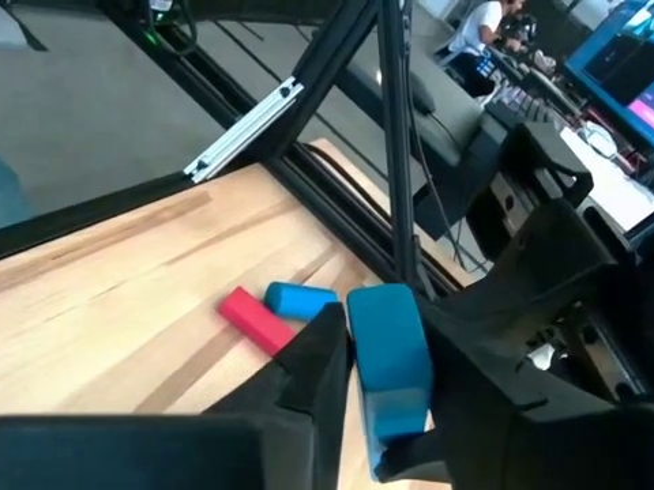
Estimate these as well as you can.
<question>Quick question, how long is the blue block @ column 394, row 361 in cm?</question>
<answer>about 3.4 cm</answer>
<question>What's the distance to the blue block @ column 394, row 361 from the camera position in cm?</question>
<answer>about 9.0 cm</answer>
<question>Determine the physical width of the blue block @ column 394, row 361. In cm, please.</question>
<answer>about 1.5 cm</answer>
